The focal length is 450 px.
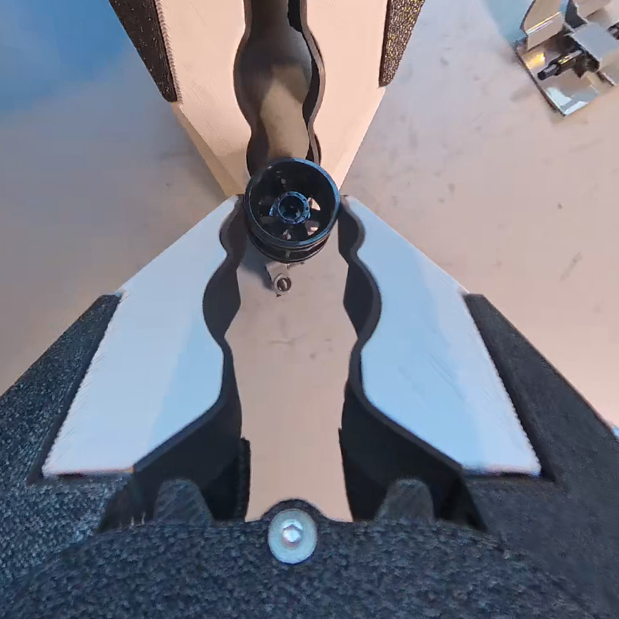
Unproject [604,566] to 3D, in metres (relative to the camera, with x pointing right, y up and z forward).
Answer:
(0.034, -0.029, 0.059)

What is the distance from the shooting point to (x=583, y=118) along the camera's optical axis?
20.9cm

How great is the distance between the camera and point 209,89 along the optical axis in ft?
0.424

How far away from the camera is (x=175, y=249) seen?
0.346 ft

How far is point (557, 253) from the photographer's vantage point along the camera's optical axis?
0.208m

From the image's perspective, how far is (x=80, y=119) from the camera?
0.567ft

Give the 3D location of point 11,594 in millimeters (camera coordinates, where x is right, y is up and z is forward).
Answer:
(-31, -29, 51)

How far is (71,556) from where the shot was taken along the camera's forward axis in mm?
54

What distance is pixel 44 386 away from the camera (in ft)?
0.246

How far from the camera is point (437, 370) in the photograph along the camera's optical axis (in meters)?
0.080

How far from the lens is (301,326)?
19.0cm
